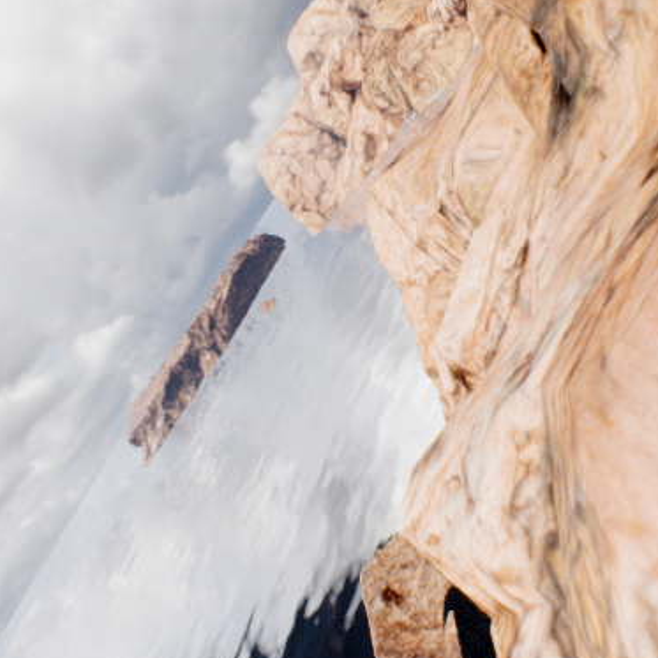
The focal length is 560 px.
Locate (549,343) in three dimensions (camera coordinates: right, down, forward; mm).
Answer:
(3276, 173, 8212)

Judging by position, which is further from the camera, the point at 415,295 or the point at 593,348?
the point at 415,295

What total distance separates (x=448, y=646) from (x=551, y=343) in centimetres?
3613

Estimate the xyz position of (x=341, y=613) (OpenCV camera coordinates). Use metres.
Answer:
(1.36, 23.95, 51.90)

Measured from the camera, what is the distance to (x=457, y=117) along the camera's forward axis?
25285mm

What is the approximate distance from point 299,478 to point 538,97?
6771 centimetres

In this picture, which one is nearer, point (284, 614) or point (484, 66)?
point (484, 66)

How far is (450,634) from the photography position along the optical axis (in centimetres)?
3865

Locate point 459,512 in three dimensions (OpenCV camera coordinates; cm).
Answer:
(220, 296, 964)

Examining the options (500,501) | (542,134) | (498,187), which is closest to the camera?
(500,501)

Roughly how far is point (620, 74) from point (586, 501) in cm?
925

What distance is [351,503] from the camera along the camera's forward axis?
60.3 m

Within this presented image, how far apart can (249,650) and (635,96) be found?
6772 centimetres

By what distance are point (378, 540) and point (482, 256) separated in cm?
3973

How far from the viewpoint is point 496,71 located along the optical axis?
1904 centimetres

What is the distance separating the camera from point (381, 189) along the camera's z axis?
34.0 m

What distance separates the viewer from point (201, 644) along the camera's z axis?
7743cm

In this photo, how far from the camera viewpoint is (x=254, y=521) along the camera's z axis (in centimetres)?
8418

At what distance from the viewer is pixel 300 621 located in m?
57.5

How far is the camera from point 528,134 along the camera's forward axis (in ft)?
56.6

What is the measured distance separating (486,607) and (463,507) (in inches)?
112

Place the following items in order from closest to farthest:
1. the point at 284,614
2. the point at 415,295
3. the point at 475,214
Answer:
the point at 475,214
the point at 415,295
the point at 284,614

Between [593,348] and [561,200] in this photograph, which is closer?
[593,348]
